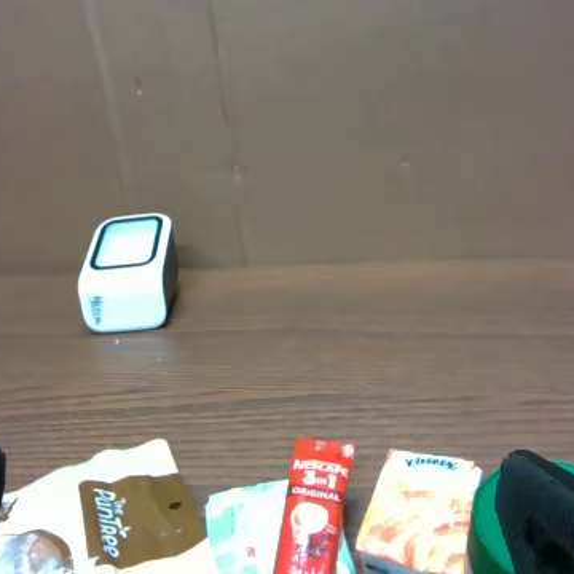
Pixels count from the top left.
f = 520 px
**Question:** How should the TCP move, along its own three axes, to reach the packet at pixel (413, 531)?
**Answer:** right 8 centimeters / down 15 centimeters / forward 11 centimeters

